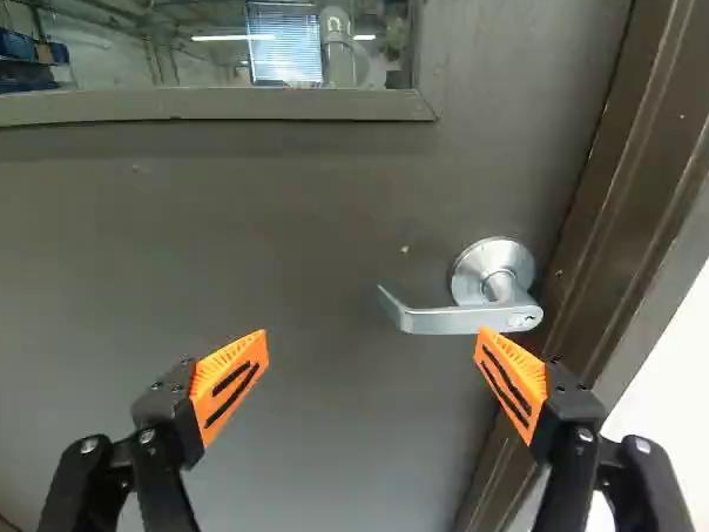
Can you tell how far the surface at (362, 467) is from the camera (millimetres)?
442 mm

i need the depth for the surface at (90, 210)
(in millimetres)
254 mm

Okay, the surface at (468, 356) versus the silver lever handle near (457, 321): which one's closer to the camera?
the silver lever handle near (457, 321)

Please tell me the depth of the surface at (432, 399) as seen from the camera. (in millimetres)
373 mm

